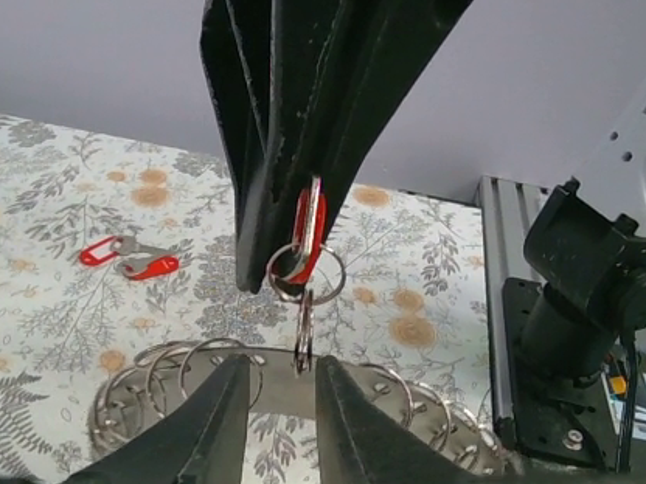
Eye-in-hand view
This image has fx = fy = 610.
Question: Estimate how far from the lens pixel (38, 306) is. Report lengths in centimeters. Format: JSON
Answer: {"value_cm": 46.8}

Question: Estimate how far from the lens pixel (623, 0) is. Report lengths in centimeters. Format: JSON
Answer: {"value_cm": 63.8}

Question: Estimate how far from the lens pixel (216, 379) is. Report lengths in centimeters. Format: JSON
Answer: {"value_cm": 12.4}

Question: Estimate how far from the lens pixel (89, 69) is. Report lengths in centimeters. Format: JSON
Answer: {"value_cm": 75.4}

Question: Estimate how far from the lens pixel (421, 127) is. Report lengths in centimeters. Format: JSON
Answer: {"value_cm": 73.5}

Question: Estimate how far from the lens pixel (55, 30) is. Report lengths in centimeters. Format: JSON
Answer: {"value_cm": 73.4}

